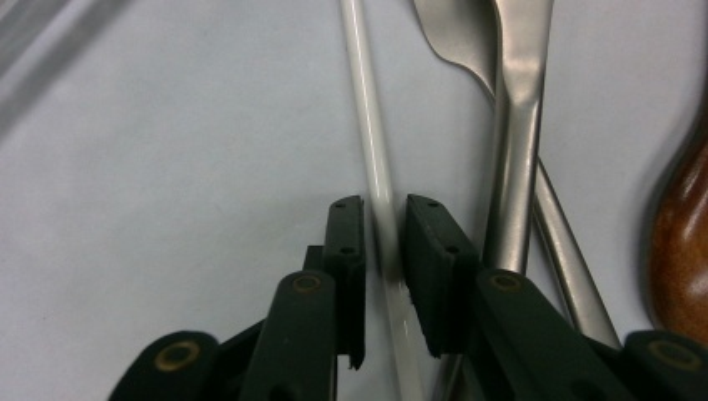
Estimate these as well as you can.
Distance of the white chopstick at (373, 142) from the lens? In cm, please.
10.4 centimeters.
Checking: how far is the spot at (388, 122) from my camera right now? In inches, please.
4.1 inches.
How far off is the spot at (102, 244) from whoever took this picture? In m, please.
0.109 meters.
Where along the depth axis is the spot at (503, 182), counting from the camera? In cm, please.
9.6 centimeters.
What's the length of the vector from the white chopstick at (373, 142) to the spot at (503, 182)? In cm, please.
3.7 centimeters.
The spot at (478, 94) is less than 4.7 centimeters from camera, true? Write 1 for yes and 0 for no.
0
